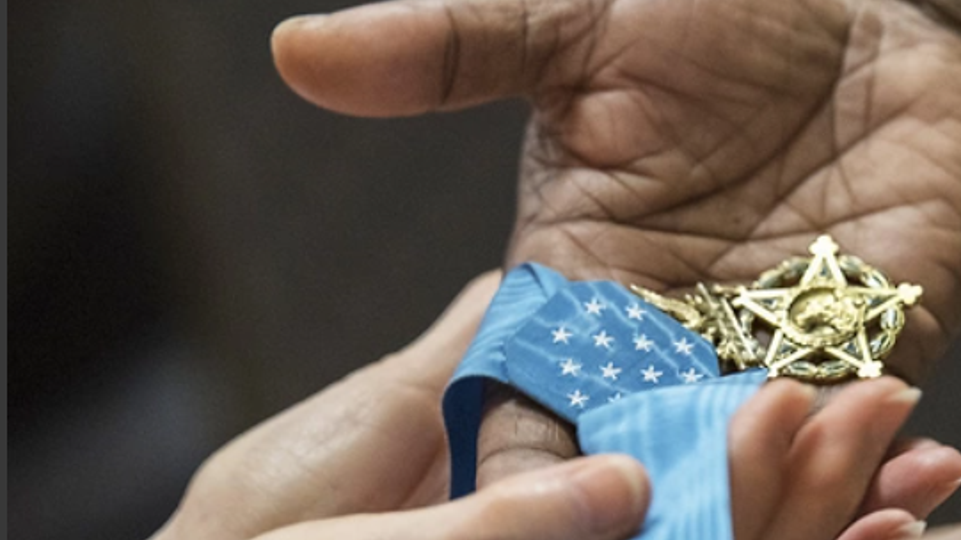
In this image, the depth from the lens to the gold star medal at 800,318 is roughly 54 cm.
